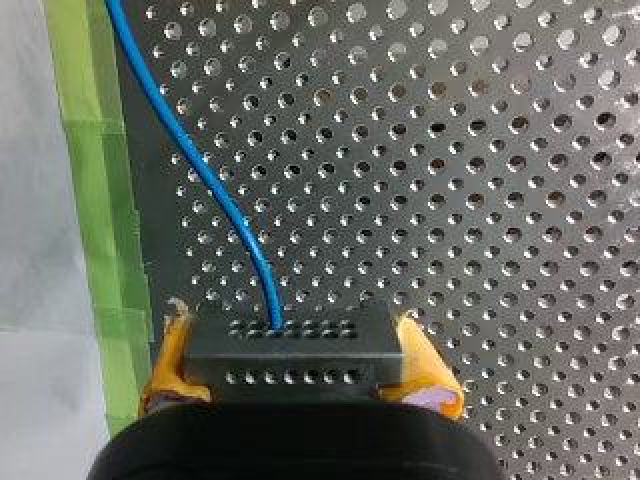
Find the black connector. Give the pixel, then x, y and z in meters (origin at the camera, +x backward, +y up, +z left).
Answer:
(293, 347), at (-0.115, -0.021, 0.005)

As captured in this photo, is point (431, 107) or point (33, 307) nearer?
point (431, 107)

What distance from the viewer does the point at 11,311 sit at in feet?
1.416

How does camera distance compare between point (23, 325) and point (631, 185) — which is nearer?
point (631, 185)

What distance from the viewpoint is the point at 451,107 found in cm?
32.0

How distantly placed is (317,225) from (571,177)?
0.453 feet

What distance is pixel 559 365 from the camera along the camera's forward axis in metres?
0.364

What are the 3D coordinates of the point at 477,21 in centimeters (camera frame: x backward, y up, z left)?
(-30.4, 10.7, -7.6)

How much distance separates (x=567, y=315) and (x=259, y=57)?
227mm

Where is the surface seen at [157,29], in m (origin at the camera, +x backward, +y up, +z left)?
(-0.331, 0.116, 0.090)

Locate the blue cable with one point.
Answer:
(199, 163)

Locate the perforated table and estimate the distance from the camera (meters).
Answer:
(477,181), 0.332 meters

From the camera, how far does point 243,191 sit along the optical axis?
35.9cm

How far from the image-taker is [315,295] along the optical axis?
37.5 centimetres

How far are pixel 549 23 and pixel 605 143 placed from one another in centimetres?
6.6

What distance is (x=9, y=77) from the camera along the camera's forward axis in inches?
14.19

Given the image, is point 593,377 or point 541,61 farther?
point 593,377

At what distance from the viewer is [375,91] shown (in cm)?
32.3

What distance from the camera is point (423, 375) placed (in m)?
0.118

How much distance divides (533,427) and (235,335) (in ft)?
1.046
